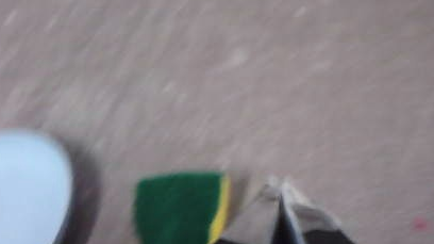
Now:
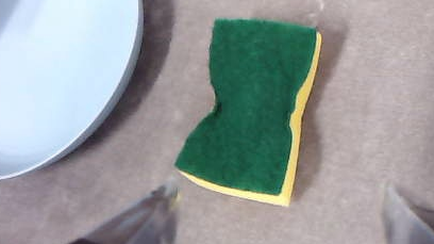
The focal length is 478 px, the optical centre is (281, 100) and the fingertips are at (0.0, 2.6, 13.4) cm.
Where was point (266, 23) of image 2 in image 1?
[180, 175]
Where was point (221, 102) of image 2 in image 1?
out of view
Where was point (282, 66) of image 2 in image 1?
[195, 206]
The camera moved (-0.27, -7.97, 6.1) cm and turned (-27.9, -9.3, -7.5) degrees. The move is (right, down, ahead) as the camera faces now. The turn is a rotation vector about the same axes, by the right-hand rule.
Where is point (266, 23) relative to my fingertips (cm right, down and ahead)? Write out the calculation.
In image 1: (180, 175)
Lens distortion: small
With the camera's turn undone = (180, 175) rotated by (27.9, 9.3, 7.5) degrees = (264, -73)
Shift in y = -73 − 23 = -96 px
Pixels from centre = -73 − 100 = -173 px
Depth = (focal length × move down − pixels from centre × move ahead) ÷ shift = (478 × (-7.97) − (-173) × 6.1) ÷ (-96) = (-3809.66 − (-1055.3)) ÷ (-96) = -2754.36 ÷ (-96) = 28.7 cm
Right of the camera = (x − centre x) × depth ÷ focal length = (266 − 281) × 28.7 ÷ 478 = -0.9 cm
Down from the camera = (y − centre y) × depth ÷ focal length = (23 − 100) × 28.7 ÷ 478 = -4.6 cm
From the fingertips = (right, down, depth) − fingertips = (-0.9, -4.6, 28.7) − (0.0, 2.6, 13.4) = (-0.9, -7.2, 15.3) cm
Would the fingertips close on that exact spot? no
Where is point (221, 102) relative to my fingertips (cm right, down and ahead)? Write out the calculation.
In image 1: out of view, so can't triangulate
Estimated depth ≈ 28.9 cm
Right of the camera = (x − centre x) × depth ÷ focal length = (221 − 281) × 28.9 ÷ 478 = -3.6 cm
Down from the camera = (y − centre y) × depth ÷ focal length = (102 − 100) × 28.9 ÷ 478 = 0.1 cm
From the fingertips = (right, down, depth) − fingertips = (-3.6, 0.1, 28.9) − (0.0, 2.6, 13.4) = (-3.6, -2.5, 15.5) cm
Would the fingertips close on that exact spot? no
